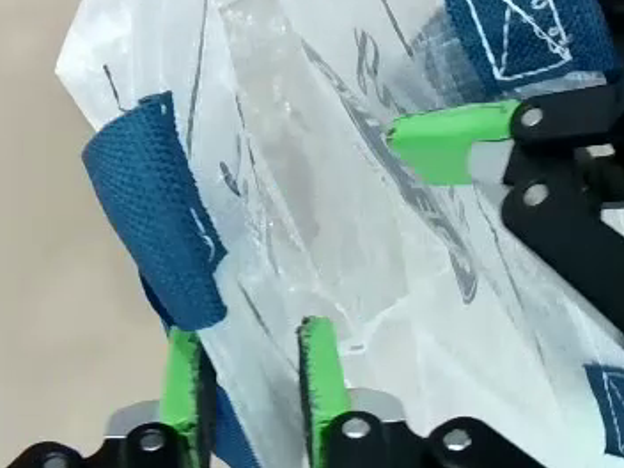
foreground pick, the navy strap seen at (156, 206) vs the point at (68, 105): The navy strap seen at (156, 206).
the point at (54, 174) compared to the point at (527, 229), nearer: The point at (527, 229).
